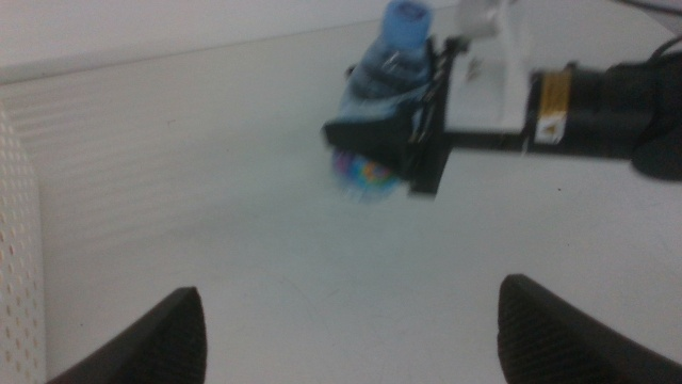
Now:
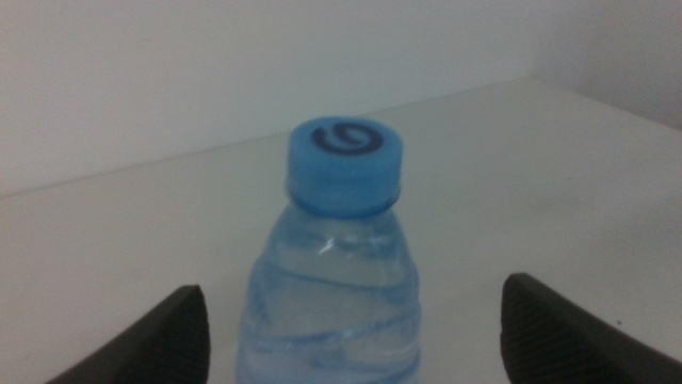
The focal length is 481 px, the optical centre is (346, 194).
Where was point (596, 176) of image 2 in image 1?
hidden
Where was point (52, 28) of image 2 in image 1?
out of view
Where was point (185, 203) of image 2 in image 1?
[309, 77]
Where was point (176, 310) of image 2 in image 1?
on the gripper
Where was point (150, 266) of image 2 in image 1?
[291, 119]
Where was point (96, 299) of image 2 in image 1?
[263, 136]
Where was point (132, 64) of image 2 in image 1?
out of view
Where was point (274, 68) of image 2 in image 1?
out of view
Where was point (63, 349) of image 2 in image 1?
[251, 161]
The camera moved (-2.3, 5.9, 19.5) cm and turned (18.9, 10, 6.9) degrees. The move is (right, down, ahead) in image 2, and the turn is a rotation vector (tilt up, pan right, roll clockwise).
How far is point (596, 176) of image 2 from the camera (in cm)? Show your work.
Match in image 1: hidden, so can't triangulate
Depth by eye ≈ 49.8 cm
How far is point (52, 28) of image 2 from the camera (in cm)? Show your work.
Match in image 1: out of view, so can't triangulate
Depth by eye ≈ 35.5 cm
